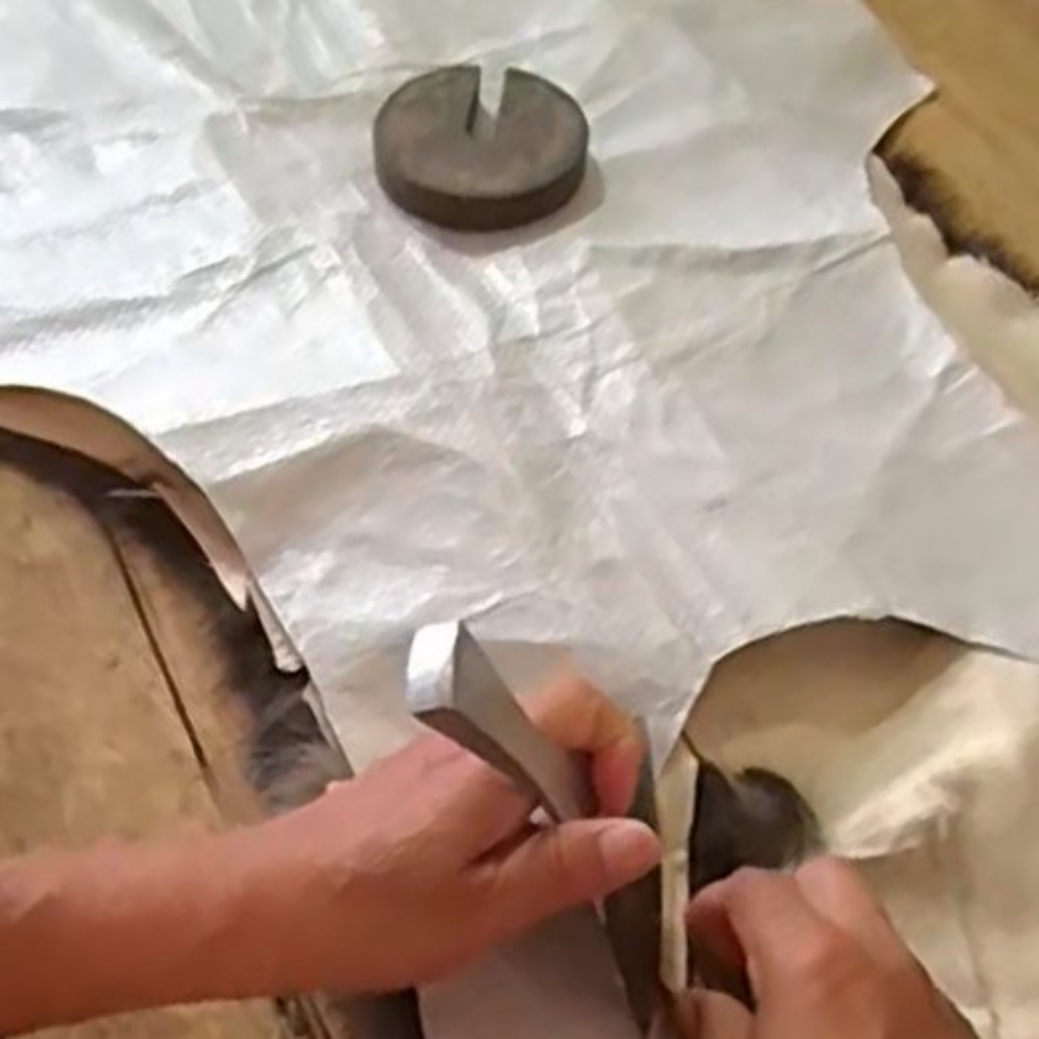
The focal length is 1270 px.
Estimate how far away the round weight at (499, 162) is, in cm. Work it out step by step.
Opposite edges: (373, 148), (588, 148)
Actual size: about 10.1 cm
Apparent size = 588 - 373 = 215 px
Distance = focal length * actual size / apparent size = 1270 * 10.1 / 215 = 59.7 cm
